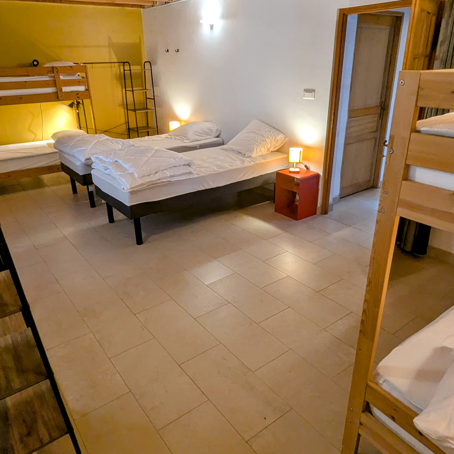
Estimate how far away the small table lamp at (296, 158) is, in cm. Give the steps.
Opposite edges: (295, 147), (294, 171)
Physical size ≈ 26.4 cm
Size in the image = √((295 - 294)² + (171 - 147)²) = 24 px
Focal length ≈ 370 px
Distance from the camera = focal length × physical size / size in the image = 370 × 26.4 / 24 = 407.0 cm
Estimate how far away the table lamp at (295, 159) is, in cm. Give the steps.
Opposite edges: (296, 147), (294, 171)
Physical size ≈ 26.3 cm
Size in the image = √((296 - 294)² + (171 - 147)²) = 24 px
Distance from the camera = focal length × physical size / size in the image = 370 × 26.3 / 24 = 405.5 cm
